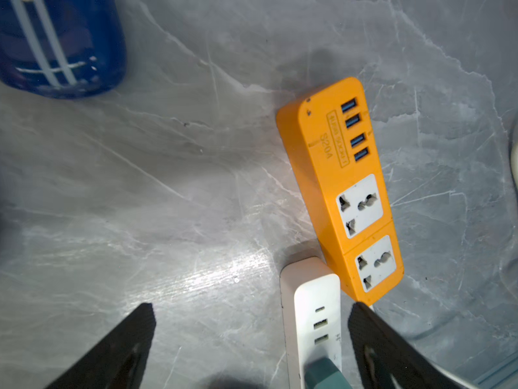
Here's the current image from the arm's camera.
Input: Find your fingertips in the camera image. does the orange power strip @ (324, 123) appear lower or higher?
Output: higher
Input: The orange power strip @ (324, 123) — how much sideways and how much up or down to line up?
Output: right: 4.3 centimeters, then up: 6.3 centimeters
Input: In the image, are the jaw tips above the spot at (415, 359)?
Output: yes
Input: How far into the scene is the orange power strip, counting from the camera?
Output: 13.2 centimeters
